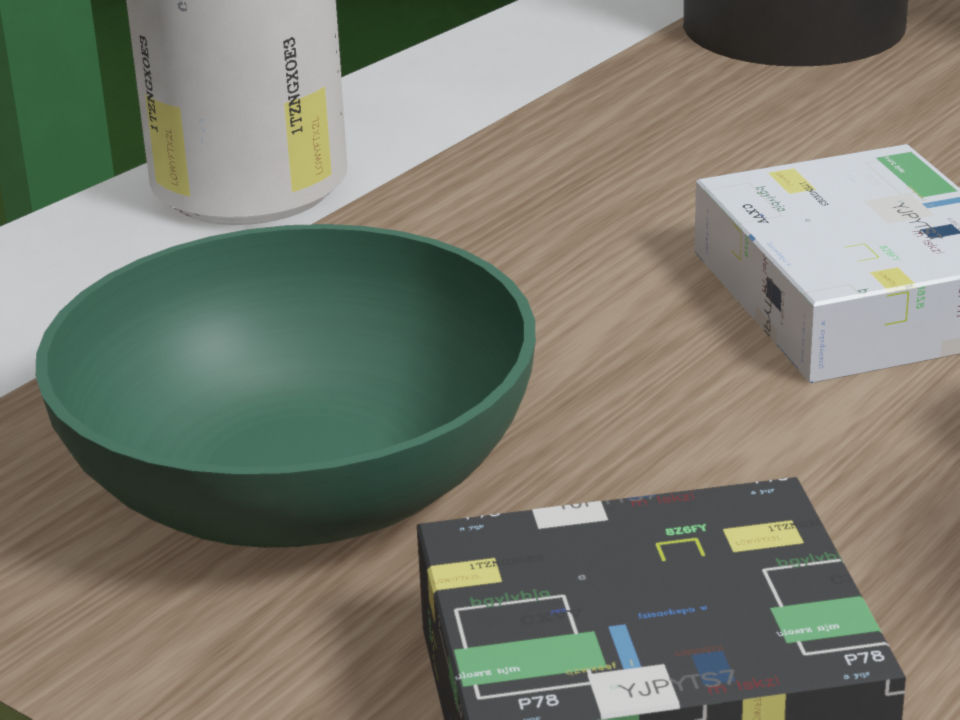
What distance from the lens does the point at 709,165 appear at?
720 mm

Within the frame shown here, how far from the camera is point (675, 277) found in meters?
0.651

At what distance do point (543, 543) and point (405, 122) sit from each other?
316mm

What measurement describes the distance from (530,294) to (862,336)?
4.27 inches

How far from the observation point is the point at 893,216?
62.4 cm

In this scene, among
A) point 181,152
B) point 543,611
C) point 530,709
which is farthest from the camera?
point 181,152

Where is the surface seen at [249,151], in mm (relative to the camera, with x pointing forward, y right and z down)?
(674, -75, -67)

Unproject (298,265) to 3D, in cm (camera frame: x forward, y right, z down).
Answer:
(59.5, -5.2, -2.7)

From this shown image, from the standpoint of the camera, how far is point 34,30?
1.916 m

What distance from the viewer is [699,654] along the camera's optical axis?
0.439 m

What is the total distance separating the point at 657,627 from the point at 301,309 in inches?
7.37

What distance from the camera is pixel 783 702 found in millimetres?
429

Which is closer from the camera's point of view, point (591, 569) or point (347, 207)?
point (591, 569)

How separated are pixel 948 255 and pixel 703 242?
0.084 meters

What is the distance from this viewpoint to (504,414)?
20.26 inches

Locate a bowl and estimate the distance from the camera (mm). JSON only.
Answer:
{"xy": [288, 380], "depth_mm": 590}

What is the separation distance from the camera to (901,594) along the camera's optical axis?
50.7 cm

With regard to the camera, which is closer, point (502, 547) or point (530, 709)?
point (530, 709)
